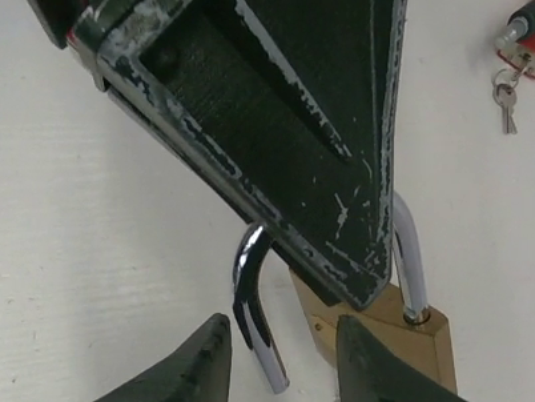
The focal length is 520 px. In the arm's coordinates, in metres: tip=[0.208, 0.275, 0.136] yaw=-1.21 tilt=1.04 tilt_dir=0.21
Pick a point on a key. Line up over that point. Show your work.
Key: at (505, 93)
Spot straight below the gripper: (227, 330)
Gap right in the picture ≈ 0.172 m
Gap up in the picture ≈ 0.149 m
Picture right, in the arm's axes = (cos(yaw), sin(yaw)) = (cos(-1.21), sin(-1.21)) = (0.353, -0.936)
Picture up, in the arm's axes = (-sin(yaw), cos(yaw)) = (0.936, 0.353)
Move = gap right · picture right + gap up · picture up = 0.172 · (0.353, -0.936) + 0.149 · (0.936, 0.353) = (0.200, -0.108) m
New position = tip + move = (0.208, 0.275) + (0.200, -0.108) = (0.408, 0.167) m
Length of the move = √(0.200² + (-0.108)²) = 0.227 m
Lined up before moving (within 0.02 m)? 0.227 ≥ 0.02, so no
